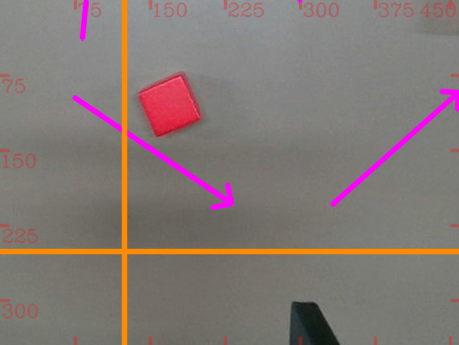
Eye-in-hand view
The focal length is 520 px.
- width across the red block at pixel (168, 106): 2.1 inches.
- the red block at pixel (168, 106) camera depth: 20.4 inches.
